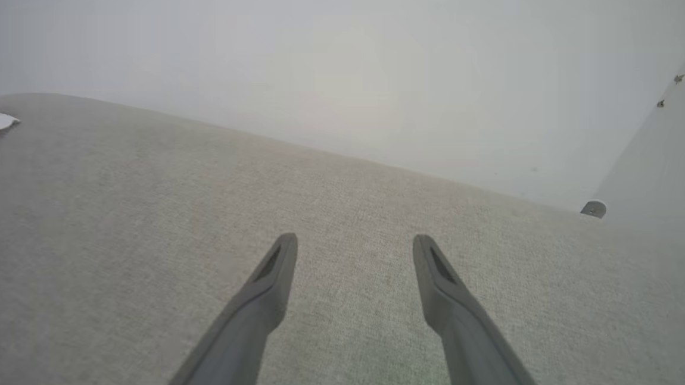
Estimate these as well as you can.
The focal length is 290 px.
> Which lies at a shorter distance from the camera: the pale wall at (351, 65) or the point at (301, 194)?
The point at (301, 194)
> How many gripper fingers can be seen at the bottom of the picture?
There are two gripper fingers.
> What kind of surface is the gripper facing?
It is facing a plain grey surface with a fine, fabric-like texture.
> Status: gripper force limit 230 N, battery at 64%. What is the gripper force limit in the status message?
230 N
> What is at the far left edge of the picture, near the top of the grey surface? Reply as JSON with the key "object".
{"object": "part of something flat and white"}
